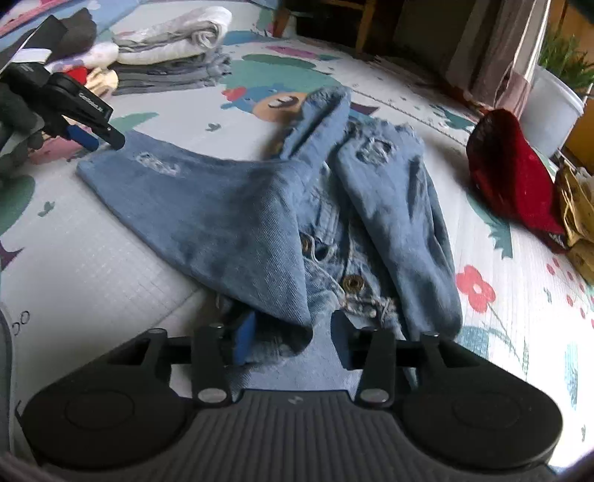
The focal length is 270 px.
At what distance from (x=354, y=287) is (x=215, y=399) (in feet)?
0.505

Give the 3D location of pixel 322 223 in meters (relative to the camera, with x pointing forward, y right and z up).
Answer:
(0.233, 0.026, 0.023)

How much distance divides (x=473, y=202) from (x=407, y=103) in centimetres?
37.1

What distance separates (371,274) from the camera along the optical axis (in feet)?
0.677

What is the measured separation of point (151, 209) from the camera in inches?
8.70

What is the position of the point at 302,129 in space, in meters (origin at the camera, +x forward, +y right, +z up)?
(0.292, 0.012, 0.137)

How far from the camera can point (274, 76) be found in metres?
0.511

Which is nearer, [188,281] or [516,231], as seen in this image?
[188,281]

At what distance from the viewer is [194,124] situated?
33.2 centimetres

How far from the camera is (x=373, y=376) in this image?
6.6 cm

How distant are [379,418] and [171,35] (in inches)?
20.02

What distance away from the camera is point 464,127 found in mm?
564

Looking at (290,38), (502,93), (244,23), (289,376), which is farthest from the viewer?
(290,38)

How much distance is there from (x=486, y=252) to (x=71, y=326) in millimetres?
408

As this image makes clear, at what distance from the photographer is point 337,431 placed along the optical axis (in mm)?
45

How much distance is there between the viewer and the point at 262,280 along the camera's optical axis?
15.6 centimetres

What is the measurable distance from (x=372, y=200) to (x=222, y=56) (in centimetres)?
41.9

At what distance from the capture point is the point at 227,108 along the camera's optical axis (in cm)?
37.3

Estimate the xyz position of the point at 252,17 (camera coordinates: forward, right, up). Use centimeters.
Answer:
(78.9, -15.6, 91.4)

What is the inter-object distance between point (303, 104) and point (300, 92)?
0.567ft

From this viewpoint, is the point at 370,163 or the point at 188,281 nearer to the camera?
the point at 188,281

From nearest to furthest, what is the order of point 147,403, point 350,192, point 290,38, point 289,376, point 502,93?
1. point 147,403
2. point 289,376
3. point 350,192
4. point 502,93
5. point 290,38
